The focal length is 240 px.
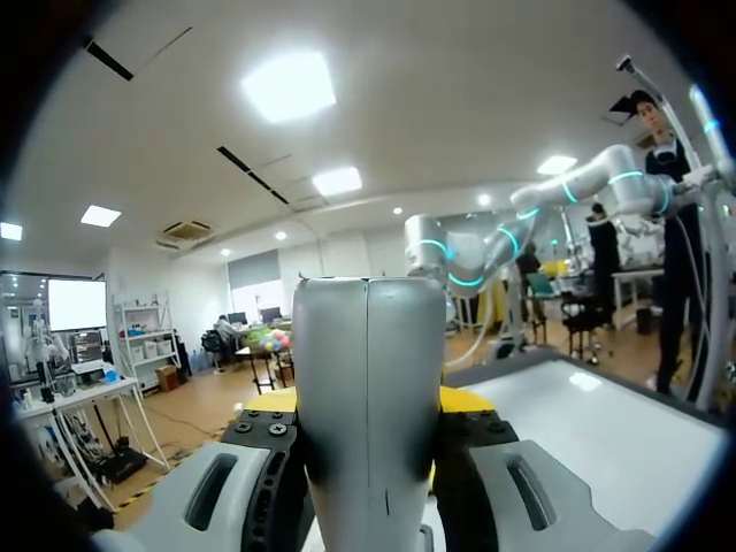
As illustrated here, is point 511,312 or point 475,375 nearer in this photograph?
point 475,375

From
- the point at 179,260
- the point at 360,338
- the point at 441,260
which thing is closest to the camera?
the point at 360,338

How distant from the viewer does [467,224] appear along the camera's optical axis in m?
4.852

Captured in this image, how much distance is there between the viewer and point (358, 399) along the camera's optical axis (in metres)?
0.069

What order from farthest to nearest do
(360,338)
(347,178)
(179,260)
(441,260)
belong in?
1. (179,260)
2. (347,178)
3. (441,260)
4. (360,338)

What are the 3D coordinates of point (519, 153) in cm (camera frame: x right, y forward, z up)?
(212.0, 270.7, 191.0)

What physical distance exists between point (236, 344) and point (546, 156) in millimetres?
6679

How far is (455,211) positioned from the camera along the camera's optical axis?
4899mm

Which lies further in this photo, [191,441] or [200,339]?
[200,339]

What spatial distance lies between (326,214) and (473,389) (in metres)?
3.911

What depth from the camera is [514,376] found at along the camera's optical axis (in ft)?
1.769

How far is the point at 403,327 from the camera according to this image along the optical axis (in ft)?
0.235

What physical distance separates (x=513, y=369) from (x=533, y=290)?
2.060m

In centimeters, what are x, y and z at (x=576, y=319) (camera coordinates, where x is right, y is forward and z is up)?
(188.2, 166.1, -32.1)

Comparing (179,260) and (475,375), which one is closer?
(475,375)

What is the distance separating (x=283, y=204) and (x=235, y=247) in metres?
1.797

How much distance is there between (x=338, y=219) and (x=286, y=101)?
2966 mm

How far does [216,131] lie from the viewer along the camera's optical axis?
1470 millimetres

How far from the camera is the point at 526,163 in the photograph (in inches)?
119.12

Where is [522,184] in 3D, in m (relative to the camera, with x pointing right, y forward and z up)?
(2.832, 3.722, 1.902)

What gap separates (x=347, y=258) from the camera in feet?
16.555

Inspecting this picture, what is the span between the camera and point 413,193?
3801mm

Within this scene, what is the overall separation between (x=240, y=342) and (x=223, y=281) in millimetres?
1622
